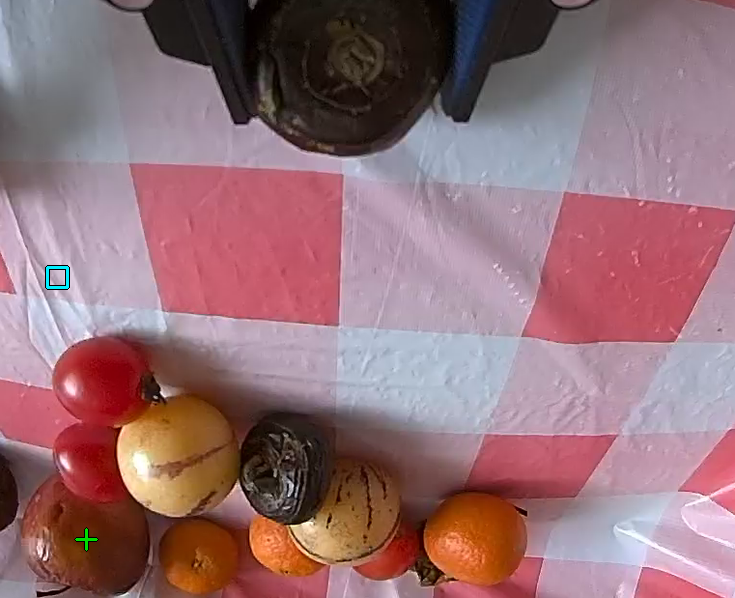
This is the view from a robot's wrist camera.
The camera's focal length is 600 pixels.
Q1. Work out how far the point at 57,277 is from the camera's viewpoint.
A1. 17.7 centimetres

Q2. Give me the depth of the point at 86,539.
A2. 24.3 centimetres

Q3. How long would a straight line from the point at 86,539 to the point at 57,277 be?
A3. 14.1 centimetres

